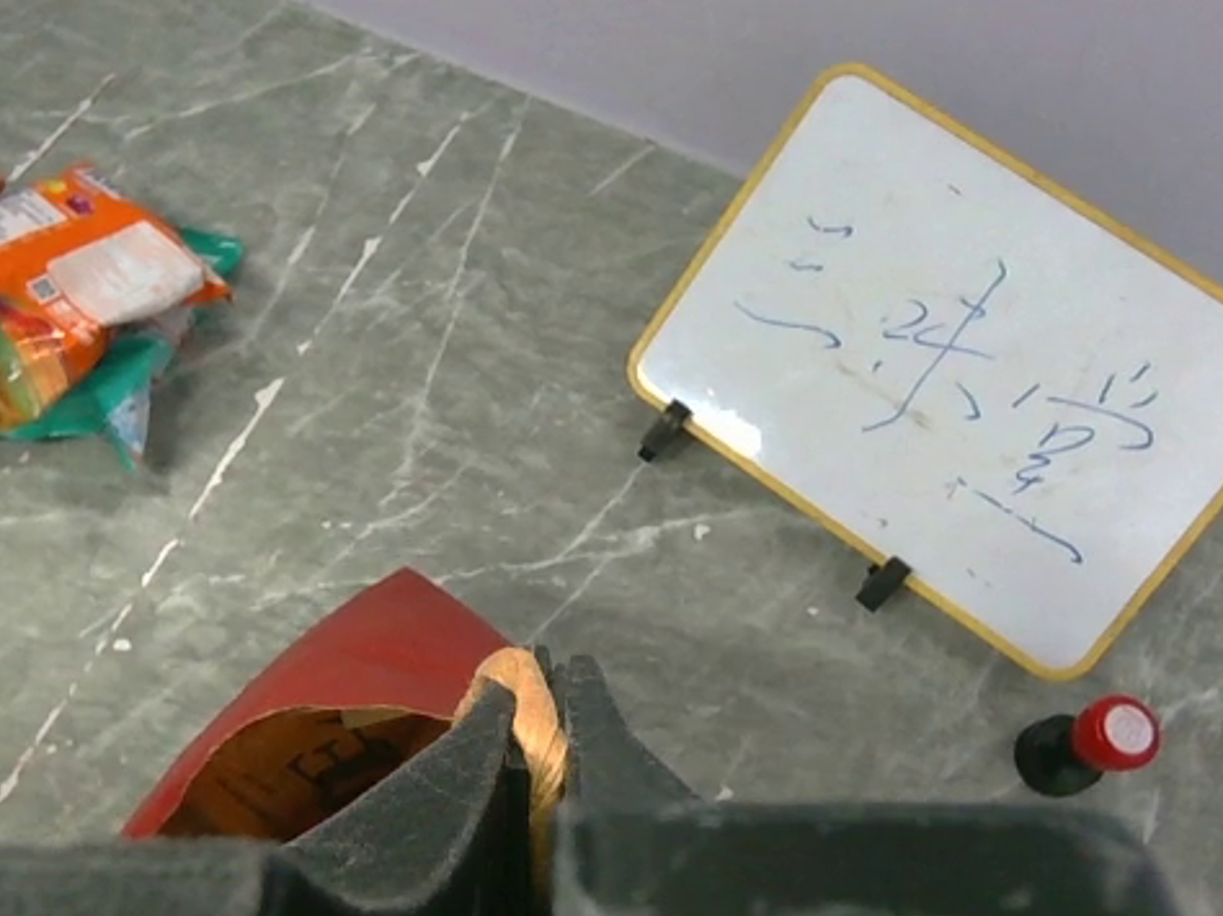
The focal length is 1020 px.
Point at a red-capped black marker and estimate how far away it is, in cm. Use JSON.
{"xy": [1066, 749], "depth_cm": 51.0}
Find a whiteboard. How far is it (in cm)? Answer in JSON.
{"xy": [1002, 393], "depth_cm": 53.3}
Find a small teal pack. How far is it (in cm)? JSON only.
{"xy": [107, 406], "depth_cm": 53.1}
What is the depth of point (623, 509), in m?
0.579
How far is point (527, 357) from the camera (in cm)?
61.3
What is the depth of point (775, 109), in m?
0.635
